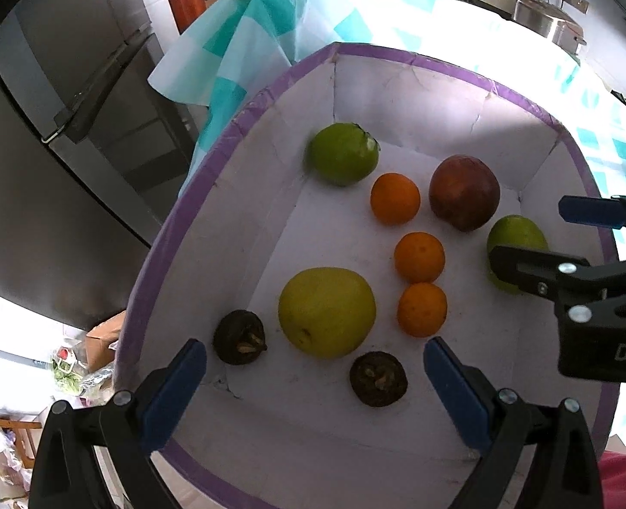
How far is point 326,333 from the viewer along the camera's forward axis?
0.464ft

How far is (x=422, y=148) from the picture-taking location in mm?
258

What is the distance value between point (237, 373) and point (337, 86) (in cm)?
27.2

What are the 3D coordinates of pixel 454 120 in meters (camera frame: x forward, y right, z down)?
(0.214, 0.139, -0.135)

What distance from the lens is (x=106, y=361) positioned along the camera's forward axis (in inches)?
28.99

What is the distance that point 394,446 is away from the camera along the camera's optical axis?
152 millimetres

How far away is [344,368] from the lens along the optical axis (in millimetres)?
181

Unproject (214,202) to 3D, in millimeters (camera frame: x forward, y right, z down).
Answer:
(135, -53, -28)

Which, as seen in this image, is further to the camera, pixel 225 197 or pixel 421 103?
pixel 421 103

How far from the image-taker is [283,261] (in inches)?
8.70

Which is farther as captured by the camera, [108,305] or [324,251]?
[108,305]

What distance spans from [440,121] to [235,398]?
30.8 centimetres

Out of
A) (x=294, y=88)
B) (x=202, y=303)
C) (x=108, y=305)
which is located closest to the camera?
(x=202, y=303)

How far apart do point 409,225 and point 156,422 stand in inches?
8.94

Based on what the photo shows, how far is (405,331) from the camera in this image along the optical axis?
16.7cm

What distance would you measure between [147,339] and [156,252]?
0.131 feet

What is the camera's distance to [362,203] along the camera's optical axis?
24.0cm

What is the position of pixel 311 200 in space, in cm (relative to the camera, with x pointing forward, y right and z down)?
(24.5, -0.2, -5.0)

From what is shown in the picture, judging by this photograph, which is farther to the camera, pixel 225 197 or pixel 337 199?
pixel 337 199

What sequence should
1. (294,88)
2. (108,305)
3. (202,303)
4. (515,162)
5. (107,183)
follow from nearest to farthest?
(202,303)
(294,88)
(515,162)
(107,183)
(108,305)

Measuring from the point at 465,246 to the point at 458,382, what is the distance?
0.17 metres

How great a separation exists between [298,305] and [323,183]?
0.469 feet

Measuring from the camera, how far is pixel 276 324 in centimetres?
19.9
